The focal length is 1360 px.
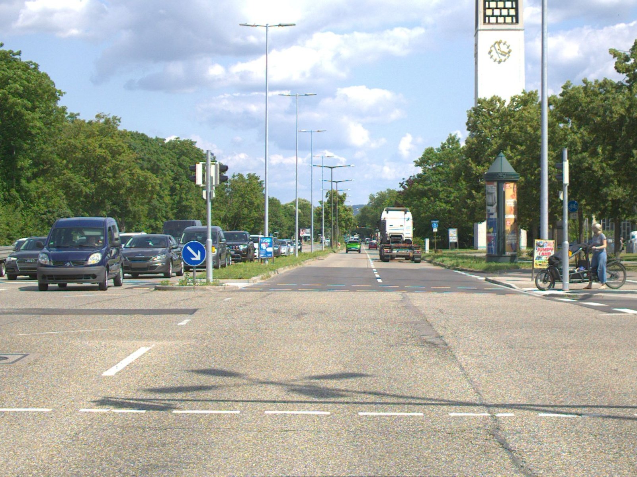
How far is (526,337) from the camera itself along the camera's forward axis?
1686 centimetres

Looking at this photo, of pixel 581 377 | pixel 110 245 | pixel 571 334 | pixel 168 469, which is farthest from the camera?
pixel 110 245

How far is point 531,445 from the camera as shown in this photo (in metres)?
9.20

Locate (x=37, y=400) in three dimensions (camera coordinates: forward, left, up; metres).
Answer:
(11.12, 2.28, -1.31)

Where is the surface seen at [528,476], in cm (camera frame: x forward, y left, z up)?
(807, -125, -141)

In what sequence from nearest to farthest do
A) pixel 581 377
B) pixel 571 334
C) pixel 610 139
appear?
pixel 581 377 < pixel 571 334 < pixel 610 139

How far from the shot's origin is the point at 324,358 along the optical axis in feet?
47.4

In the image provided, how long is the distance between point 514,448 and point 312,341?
7.53m

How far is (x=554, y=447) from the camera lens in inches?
355

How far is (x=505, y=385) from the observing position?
12309 mm

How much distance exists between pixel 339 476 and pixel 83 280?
24.5 meters

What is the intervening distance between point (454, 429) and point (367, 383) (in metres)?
2.76

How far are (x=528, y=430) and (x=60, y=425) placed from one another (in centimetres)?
334

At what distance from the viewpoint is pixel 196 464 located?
8367 millimetres

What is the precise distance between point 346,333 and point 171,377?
16.9 feet

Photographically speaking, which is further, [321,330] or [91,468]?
[321,330]

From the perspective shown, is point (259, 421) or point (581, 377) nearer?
point (259, 421)

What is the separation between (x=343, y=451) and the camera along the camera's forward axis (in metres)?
8.79

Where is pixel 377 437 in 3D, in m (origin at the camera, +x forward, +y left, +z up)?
(9.38, -0.41, -1.37)

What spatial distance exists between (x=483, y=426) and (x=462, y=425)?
0.16m

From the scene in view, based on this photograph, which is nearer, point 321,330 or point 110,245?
point 321,330

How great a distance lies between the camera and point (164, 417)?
33.3ft

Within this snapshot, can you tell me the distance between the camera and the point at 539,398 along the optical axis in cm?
1144
